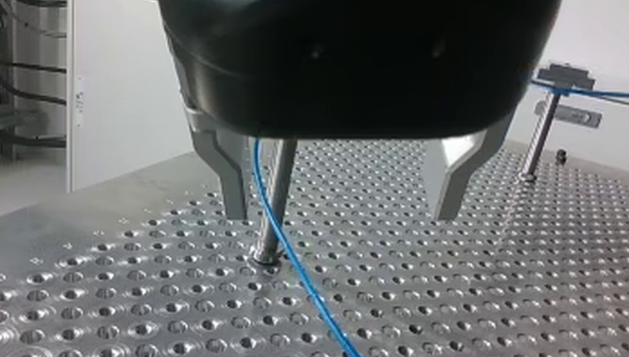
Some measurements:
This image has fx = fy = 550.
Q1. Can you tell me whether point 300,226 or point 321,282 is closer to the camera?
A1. point 321,282

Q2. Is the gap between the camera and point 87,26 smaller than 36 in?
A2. no

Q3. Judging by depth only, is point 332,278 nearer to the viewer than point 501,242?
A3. yes

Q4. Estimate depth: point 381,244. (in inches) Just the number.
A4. 14.0

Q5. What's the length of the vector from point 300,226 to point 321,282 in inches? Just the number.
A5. 2.6

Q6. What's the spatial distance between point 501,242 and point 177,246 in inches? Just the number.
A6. 8.8

